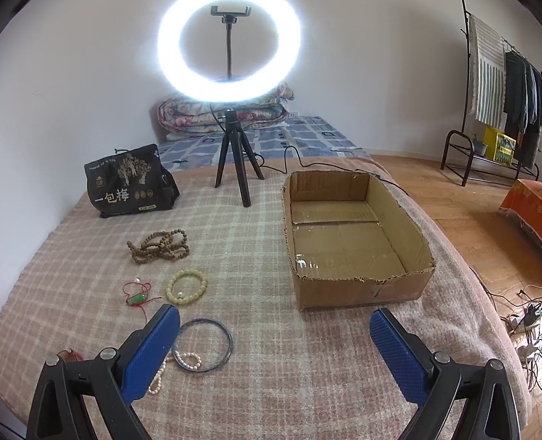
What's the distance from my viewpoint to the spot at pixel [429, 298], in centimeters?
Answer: about 24.0 cm
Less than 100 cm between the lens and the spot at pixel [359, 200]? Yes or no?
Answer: yes
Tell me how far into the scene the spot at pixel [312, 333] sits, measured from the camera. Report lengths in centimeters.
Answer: about 22.2 cm
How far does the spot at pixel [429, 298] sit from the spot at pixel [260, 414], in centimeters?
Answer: about 25.1 cm
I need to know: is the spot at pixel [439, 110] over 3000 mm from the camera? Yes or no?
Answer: no
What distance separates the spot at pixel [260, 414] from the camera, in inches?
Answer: about 6.0 in
